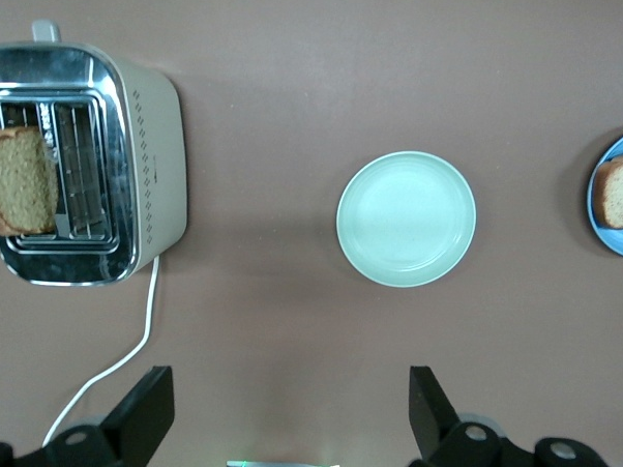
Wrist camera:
(1) If the gripper sweeps from the far left of the camera view to the far right, does it pass the bread slice located at (19, 169) before or after passing its current position?
Solution: before
(2) To get closer to the toaster located at (106, 112), which way should the gripper slide sideways in the camera's view, right or left?
Solution: left
(3) Would shifting the gripper slightly rightward, as seen by the camera, bring it nearer to the toaster located at (106, 112)?
Solution: no
